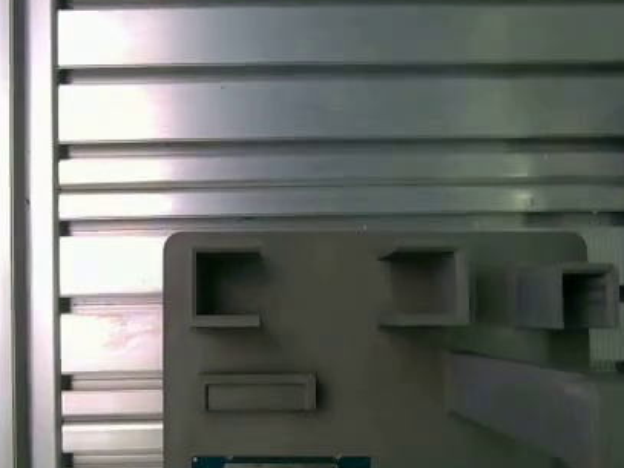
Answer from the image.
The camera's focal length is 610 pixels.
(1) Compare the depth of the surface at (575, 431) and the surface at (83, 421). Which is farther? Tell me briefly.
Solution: It's the surface at (83, 421).
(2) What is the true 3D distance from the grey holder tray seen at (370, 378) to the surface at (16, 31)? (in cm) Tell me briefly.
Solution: Somewhere around 25.8 cm.
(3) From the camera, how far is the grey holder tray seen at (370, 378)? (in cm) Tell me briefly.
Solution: Around 30.8 cm.
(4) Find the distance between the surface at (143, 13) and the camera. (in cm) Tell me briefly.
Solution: The depth is 32.3 cm.
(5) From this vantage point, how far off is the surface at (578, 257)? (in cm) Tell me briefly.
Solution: I'd estimate 33.2 cm.
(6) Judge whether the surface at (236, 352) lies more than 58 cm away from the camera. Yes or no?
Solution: No.
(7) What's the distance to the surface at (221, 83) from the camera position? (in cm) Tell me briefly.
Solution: 32.4 cm.
